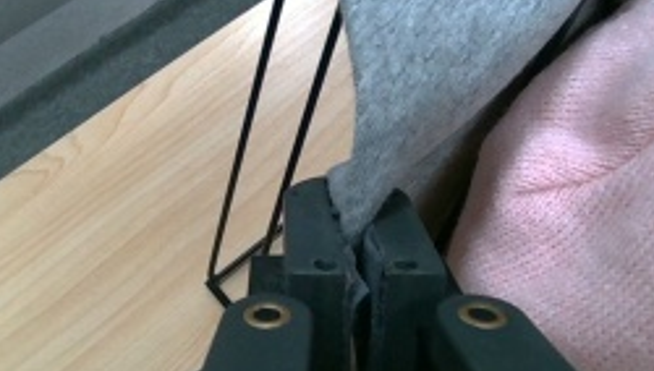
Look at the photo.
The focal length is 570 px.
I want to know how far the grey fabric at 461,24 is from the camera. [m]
It's about 0.09 meters away.
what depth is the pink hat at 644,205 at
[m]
Somewhere near 0.10 meters.
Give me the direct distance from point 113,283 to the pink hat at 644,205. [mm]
Around 255 millimeters, point to point.
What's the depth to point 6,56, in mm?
Approximately 1287 millimeters.
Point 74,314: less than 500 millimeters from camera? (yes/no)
Yes.
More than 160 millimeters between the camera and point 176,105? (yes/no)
Yes.
